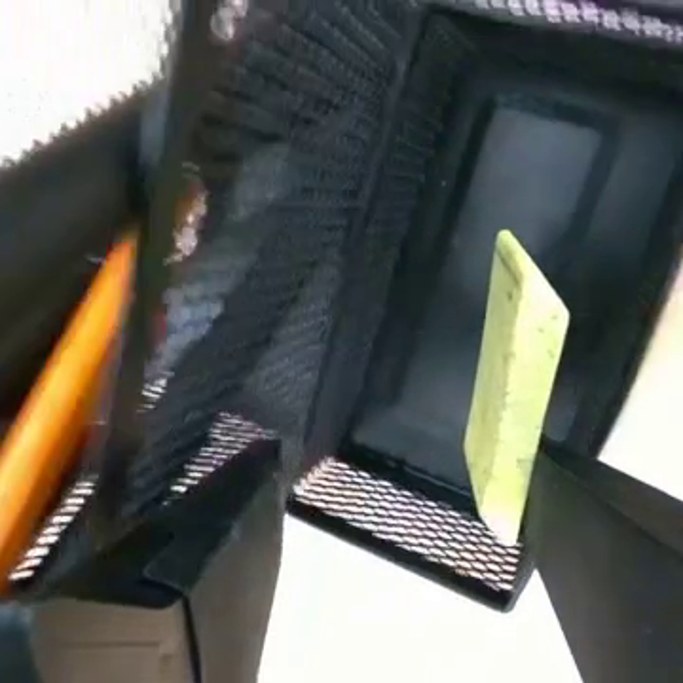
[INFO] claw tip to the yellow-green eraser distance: 0.020 metres
